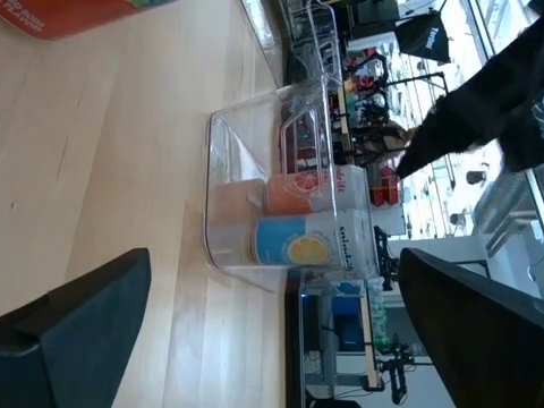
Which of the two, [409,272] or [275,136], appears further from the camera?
[275,136]

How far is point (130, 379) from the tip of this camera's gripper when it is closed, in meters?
0.128

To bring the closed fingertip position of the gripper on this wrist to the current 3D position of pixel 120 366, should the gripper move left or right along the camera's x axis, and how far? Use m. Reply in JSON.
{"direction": "left", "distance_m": 0.036}

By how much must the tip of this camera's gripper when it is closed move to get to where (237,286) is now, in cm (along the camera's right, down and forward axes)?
(-3.4, 5.8, 23.2)

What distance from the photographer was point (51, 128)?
0.155m

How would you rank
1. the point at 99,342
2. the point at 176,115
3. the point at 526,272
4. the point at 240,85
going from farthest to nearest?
the point at 526,272 > the point at 240,85 > the point at 176,115 > the point at 99,342

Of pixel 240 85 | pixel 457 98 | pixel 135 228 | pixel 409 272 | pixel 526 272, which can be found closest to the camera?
pixel 409 272

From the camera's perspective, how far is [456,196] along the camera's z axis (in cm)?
401.0

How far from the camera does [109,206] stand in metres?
0.186

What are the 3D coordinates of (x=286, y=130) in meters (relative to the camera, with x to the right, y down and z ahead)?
(0.012, -0.064, 0.323)

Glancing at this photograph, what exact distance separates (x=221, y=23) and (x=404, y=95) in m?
3.679

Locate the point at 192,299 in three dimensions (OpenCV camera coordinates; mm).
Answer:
(-57, 68, 256)

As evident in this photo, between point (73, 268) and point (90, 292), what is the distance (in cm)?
10.2

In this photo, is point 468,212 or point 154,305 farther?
point 468,212

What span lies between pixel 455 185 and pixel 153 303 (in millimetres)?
4292

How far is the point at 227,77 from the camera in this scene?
39.5 cm

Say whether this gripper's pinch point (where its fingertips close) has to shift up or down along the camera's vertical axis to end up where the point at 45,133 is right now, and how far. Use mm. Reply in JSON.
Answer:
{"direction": "up", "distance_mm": 50}

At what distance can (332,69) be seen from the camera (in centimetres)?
63.2

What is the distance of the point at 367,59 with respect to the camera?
11.329ft

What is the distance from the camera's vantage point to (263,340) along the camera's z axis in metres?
0.391

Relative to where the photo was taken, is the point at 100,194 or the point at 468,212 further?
the point at 468,212

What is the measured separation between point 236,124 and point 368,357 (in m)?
2.732

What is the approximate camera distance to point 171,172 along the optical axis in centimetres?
25.4

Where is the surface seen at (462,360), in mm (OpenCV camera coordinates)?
(43, 35, 86)

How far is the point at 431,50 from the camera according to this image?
270.6 centimetres

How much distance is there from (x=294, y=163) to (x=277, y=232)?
61mm

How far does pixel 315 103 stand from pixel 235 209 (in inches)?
4.41
